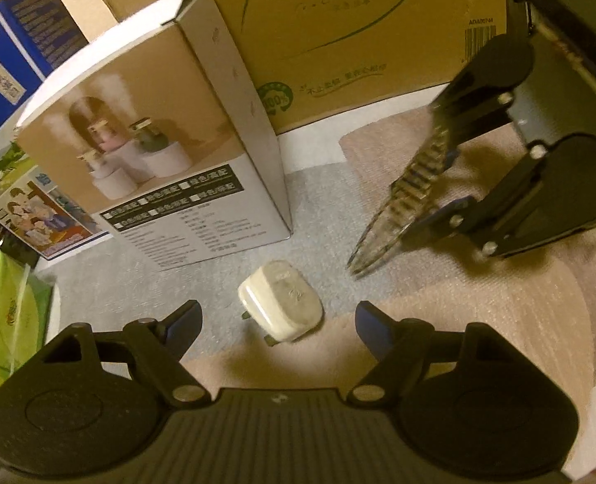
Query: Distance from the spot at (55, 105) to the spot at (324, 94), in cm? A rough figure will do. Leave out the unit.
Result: 25
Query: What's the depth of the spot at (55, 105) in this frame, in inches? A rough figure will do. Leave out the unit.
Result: 4
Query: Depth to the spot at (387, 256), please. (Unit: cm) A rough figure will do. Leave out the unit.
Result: 22
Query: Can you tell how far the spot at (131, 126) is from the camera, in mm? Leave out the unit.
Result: 138
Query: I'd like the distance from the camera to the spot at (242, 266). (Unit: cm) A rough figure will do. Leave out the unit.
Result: 24
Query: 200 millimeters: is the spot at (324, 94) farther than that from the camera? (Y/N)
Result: Y
